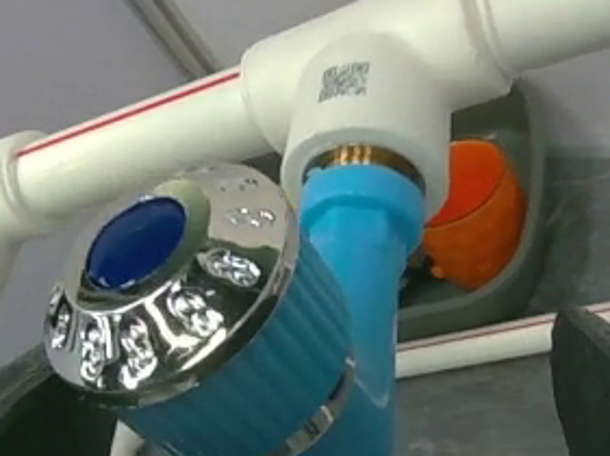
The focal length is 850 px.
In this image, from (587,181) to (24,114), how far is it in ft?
1.634

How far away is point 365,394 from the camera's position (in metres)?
0.139

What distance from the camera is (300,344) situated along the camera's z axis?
11.4 centimetres

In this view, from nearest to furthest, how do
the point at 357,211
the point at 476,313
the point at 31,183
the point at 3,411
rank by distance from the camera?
the point at 3,411, the point at 357,211, the point at 31,183, the point at 476,313

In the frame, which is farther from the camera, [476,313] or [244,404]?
[476,313]

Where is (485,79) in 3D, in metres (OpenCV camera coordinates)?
(0.042, -0.035, 0.195)

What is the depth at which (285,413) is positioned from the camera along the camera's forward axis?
0.383 feet

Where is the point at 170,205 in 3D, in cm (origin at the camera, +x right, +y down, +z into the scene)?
(-1.9, -0.3, 12.2)

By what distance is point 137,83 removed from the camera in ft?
2.846

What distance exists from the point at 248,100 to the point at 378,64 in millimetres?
39

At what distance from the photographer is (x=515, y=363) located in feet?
1.961

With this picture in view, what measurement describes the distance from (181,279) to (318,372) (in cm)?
2.4

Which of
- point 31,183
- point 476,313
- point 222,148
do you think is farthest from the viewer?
point 476,313

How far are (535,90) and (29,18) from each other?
455 mm

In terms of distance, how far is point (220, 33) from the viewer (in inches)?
33.77

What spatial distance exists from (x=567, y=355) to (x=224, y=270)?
0.065 m

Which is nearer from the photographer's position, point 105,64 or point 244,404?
point 244,404

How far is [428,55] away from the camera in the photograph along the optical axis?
195 millimetres

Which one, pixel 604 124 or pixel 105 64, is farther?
pixel 105 64

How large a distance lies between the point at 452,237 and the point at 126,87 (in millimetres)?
408

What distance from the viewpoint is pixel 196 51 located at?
88.8 centimetres

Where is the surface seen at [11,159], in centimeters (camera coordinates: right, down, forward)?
(-8.9, -2.1, 26.2)

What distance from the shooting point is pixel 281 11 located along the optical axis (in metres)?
0.789
